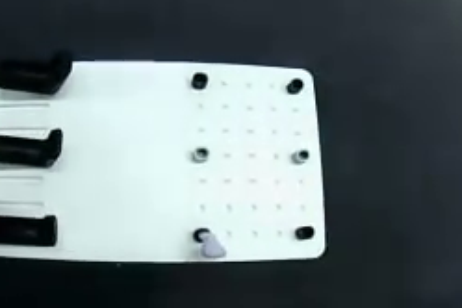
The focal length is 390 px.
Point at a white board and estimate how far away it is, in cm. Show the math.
Location: (128, 195)
Opposite edges: (138, 260), (143, 61)
Span in pixels = sqrt((143 - 138)^2 + (260 - 61)^2) = 199 px
Real span ≈ 15.7 cm
Depth = focal length * real span / span in pixels = 390 * 15.7 / 199 = 30.8 cm
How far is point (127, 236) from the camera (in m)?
0.284
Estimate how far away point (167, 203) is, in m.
0.291
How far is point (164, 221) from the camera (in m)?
0.289
